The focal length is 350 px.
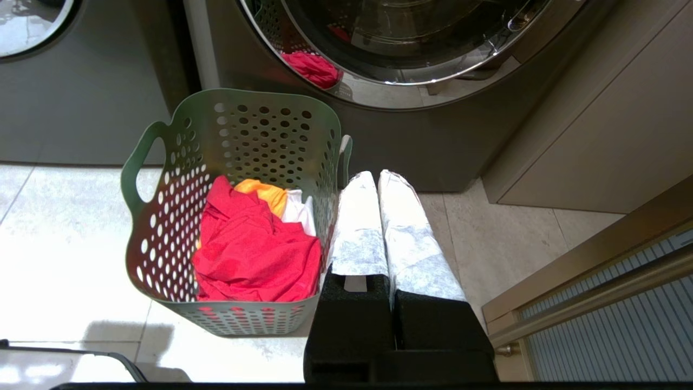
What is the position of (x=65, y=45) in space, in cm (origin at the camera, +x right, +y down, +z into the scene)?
(-46.3, -24.1, 56.1)

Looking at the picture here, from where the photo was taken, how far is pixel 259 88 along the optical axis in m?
0.641

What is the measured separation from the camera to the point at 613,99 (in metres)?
0.662

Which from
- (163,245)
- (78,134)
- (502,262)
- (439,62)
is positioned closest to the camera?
(163,245)

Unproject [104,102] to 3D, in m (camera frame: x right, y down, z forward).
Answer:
(-0.471, -0.174, 0.663)

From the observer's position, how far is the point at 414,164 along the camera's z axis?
32.14 inches

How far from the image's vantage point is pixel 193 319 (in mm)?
504

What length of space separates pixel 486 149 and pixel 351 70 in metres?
0.387

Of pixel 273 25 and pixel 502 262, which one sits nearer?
pixel 273 25

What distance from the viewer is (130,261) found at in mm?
418

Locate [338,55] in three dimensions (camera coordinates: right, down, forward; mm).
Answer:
(-18, -227, 574)

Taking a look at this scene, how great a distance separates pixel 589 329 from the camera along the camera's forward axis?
50.0 centimetres

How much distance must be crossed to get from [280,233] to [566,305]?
47.8 centimetres

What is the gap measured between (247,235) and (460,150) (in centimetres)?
49.5

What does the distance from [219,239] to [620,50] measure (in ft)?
2.560

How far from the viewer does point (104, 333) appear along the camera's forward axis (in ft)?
2.057

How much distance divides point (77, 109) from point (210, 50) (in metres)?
0.314

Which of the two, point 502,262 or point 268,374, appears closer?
point 268,374

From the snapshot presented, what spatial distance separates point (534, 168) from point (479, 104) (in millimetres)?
264

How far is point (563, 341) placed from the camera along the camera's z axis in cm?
54.7

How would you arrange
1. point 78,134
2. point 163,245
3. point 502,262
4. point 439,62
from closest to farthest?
1. point 163,245
2. point 439,62
3. point 78,134
4. point 502,262

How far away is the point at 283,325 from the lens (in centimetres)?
56.5

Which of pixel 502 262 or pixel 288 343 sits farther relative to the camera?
pixel 502 262
